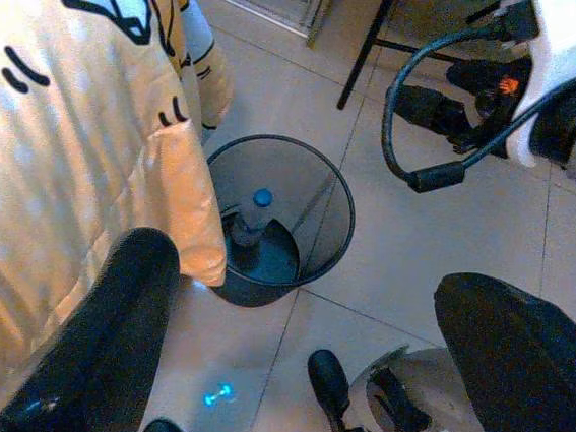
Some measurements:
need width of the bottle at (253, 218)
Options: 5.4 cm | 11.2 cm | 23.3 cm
5.4 cm
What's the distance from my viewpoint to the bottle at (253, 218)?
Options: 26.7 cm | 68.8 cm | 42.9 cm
68.8 cm
